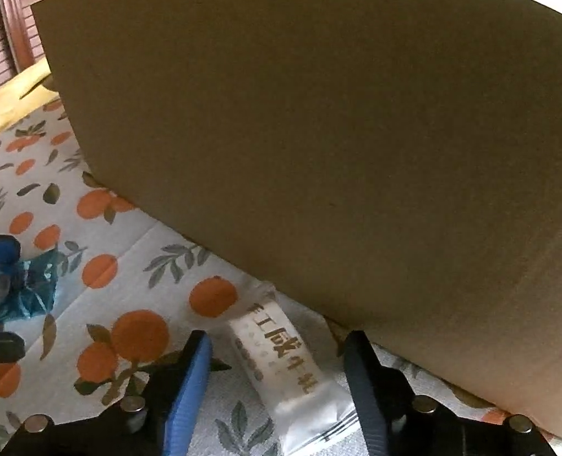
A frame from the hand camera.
I want the depth gap: how far behind the spot at pixel x=400, y=191 is the white bar near x=286, y=373?
approx. 3.3 cm
distance from the spot at pixel x=27, y=221 to the white bar near x=286, y=373?
approx. 18.5 cm
Which is nearest the camera out of the spot at pixel x=27, y=221 and the spot at pixel x=17, y=420?
the spot at pixel x=17, y=420
Tell me how far into the scene the spot at pixel x=127, y=373 sits, measured from the camera.
approx. 11.3 cm
